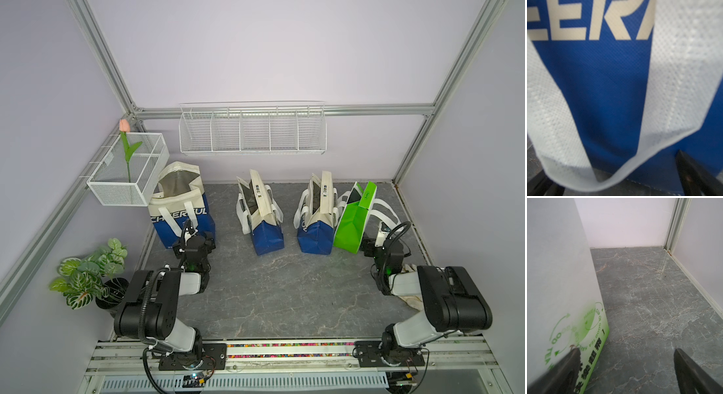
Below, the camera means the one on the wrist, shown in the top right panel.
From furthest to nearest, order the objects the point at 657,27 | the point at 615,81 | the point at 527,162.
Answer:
the point at 527,162 > the point at 615,81 > the point at 657,27

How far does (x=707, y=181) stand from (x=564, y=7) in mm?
126

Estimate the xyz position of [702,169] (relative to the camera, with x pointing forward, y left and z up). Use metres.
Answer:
(0.077, -0.052, -0.045)

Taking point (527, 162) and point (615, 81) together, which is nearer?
point (615, 81)

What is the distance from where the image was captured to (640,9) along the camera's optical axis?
0.173 feet

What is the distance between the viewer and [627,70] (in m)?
0.069

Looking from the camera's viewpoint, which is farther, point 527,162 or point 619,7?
point 527,162

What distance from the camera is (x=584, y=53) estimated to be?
6.9 cm

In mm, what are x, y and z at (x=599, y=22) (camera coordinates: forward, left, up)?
(59, 14, 38)

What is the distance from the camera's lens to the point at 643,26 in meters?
0.056

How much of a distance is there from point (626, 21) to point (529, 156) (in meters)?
0.250

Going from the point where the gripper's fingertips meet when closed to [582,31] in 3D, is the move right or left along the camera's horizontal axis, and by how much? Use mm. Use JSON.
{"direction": "left", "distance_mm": 22}

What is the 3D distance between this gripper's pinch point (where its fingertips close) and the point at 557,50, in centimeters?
9.2

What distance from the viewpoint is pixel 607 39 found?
6.2 centimetres

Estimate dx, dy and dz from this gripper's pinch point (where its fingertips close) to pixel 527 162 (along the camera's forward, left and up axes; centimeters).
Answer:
(8.4, 16.1, -5.2)

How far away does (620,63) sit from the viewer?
67mm

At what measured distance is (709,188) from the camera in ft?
0.217

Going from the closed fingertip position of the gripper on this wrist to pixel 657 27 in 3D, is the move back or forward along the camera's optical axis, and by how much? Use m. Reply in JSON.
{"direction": "back", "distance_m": 0.042}

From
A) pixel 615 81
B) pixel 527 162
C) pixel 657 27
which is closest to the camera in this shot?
pixel 657 27

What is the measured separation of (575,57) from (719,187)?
11.3 centimetres

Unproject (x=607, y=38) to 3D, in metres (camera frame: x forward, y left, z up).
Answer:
(0.062, 0.010, 0.032)

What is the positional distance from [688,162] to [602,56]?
0.091 m

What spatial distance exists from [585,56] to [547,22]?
0.028 meters

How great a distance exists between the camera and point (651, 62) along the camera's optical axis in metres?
0.061

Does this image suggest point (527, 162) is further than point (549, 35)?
Yes

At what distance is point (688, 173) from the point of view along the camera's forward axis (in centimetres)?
8.5
